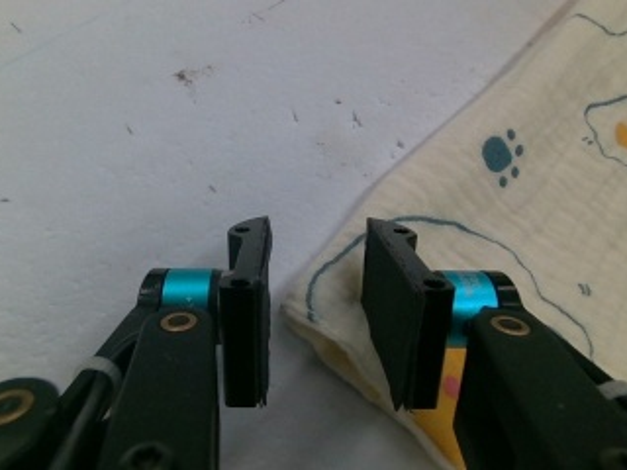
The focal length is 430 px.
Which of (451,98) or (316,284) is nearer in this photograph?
(316,284)

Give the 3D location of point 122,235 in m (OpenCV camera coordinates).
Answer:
(-0.051, 0.000, 0.109)

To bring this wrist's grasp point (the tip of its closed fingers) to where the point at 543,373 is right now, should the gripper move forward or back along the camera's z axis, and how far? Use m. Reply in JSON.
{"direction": "back", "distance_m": 0.053}

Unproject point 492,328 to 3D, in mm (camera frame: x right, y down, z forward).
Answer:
(28, 15, 70)

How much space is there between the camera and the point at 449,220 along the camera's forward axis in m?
0.117

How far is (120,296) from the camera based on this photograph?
0.102 meters

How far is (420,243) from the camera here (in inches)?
4.30

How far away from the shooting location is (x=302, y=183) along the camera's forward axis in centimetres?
12.9

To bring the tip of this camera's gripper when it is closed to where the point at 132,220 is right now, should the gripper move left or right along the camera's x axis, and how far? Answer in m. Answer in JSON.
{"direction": "left", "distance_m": 0.049}

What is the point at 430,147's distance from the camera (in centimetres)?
14.4

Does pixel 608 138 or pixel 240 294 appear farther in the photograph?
pixel 608 138

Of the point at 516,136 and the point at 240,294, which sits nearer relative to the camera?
the point at 240,294

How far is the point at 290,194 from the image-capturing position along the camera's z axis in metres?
0.126

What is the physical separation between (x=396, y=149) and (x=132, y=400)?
0.375 ft

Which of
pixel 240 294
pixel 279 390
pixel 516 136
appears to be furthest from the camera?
pixel 516 136

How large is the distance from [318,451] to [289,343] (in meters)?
0.025

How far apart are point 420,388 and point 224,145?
0.088 meters

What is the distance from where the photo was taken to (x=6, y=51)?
4.99 inches

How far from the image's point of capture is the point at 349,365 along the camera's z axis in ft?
0.349

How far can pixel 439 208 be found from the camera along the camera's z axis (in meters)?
0.118

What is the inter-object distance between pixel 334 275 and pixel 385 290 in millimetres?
30

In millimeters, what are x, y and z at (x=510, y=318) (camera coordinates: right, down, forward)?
(32, 14, 73)

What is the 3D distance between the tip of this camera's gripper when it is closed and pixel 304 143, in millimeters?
42

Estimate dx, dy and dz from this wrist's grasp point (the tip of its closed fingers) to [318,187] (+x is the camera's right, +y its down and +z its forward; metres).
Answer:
(0.002, -0.022, 0.015)

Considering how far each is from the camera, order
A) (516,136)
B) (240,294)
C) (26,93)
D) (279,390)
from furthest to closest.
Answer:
(516,136), (26,93), (279,390), (240,294)

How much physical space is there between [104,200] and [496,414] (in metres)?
0.103

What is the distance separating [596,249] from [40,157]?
170 millimetres
